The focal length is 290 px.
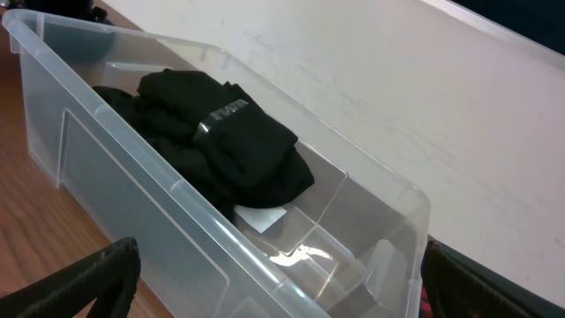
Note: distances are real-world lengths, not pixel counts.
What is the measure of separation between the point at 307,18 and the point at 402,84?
24.2 cm

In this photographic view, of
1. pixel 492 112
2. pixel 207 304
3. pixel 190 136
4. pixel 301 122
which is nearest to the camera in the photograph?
pixel 207 304

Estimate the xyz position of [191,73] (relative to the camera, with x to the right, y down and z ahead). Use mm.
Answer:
(-112, -106, 361)

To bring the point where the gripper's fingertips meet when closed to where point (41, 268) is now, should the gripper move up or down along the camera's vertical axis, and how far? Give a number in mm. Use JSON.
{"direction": "down", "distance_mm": 51}

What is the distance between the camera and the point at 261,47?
66.6 centimetres

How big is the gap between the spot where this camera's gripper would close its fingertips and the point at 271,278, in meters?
0.06

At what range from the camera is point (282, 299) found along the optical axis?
14.5 centimetres

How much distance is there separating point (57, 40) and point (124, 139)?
0.16m

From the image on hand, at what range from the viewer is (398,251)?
0.28 metres

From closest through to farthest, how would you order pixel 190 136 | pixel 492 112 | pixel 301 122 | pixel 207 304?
pixel 207 304 < pixel 190 136 < pixel 301 122 < pixel 492 112

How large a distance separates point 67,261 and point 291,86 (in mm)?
535

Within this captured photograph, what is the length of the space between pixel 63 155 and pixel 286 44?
0.51 metres

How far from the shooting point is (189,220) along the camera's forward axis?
17.0 cm

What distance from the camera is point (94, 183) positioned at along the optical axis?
0.800ft

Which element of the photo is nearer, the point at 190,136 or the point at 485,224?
the point at 190,136

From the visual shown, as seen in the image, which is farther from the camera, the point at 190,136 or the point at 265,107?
the point at 265,107

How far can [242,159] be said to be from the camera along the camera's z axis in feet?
1.01

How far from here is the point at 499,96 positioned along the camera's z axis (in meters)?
0.52

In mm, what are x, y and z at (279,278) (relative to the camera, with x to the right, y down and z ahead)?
(0, 64, 151)

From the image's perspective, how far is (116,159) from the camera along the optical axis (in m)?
0.20

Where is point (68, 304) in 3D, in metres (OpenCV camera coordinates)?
(-0.048, 0.033, 0.065)

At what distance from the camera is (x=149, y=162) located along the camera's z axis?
0.593ft

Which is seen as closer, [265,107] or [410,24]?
[265,107]

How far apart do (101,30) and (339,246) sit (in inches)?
15.28

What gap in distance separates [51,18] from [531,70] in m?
0.68

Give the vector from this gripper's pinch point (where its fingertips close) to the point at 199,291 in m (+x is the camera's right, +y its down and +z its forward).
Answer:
(-0.057, 0.060, 0.107)

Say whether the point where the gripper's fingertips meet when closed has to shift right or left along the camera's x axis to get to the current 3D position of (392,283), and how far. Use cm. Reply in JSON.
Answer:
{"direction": "right", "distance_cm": 9.4}
